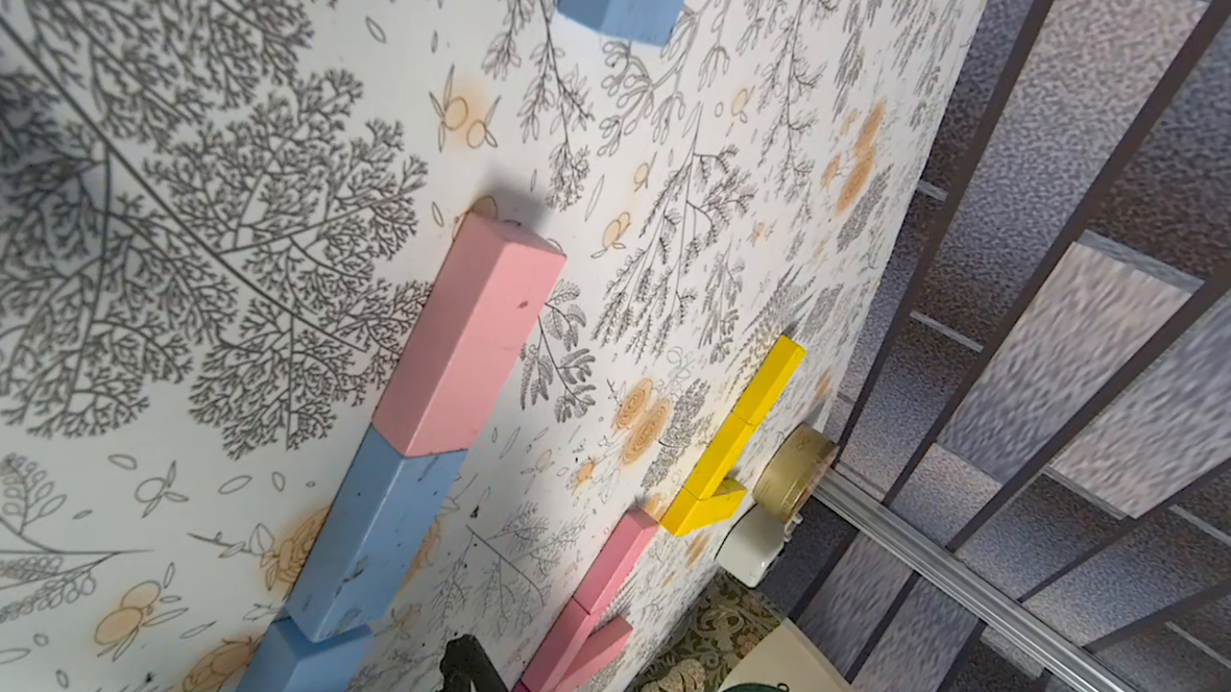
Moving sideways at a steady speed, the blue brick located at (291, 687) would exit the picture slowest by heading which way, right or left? Right.
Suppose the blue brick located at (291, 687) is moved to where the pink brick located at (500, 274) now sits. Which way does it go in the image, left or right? Right.
